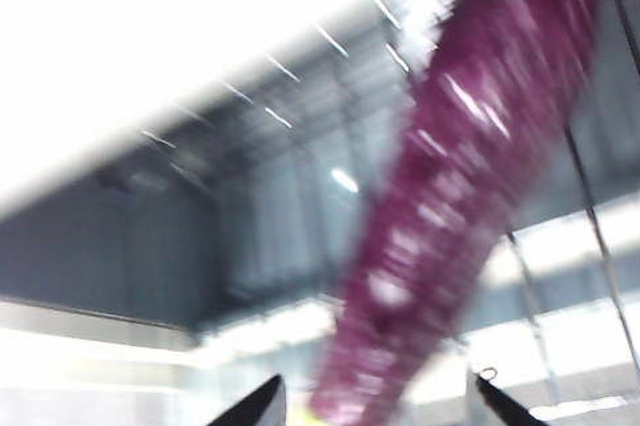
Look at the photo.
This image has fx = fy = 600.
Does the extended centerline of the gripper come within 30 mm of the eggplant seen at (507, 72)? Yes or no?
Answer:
no
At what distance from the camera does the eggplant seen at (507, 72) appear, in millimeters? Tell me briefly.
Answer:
The depth is 135 mm.
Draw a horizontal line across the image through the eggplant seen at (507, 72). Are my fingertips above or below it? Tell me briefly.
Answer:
The fingertips appear below the eggplant seen at (507, 72) in the image.
